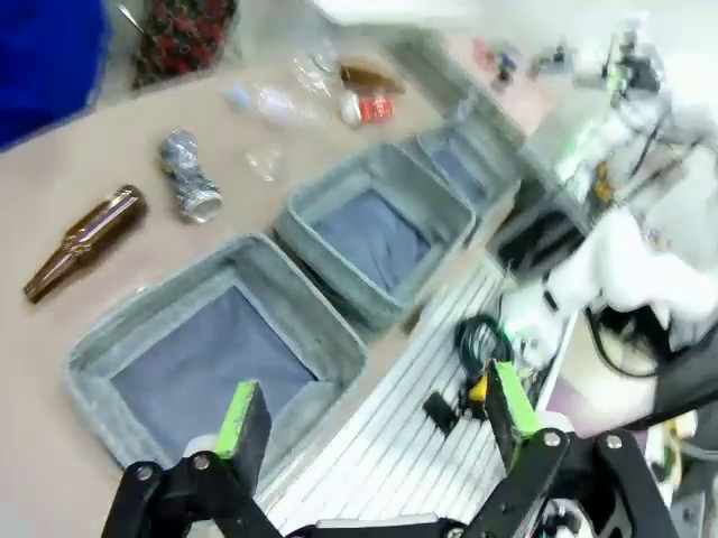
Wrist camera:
Prompt: The dark can at [192, 189] is how far from the red can at [371, 108], in cm?
Response: 46.5 centimeters

Prompt: I need the actual distance from the basket at [485, 137] to the spot at [524, 250], not the on-screen one. In cm, please.
Response: 155.1 centimeters

Prompt: Please report the distance between the lens and the spot at [622, 61]. In cm, please.
Response: 57.1 centimeters

Prompt: The red can at [371, 108] — depth, in cm?
Response: 81.0 centimeters

Prompt: Could you tell me how far apart the spot at [561, 230] and the spot at [622, 61] really are, in cm?
Response: 201.3 centimeters

Prompt: What is the direct line distance between the spot at [700, 204] and the spot at [691, 222], in cm?
Response: 16.6 centimeters

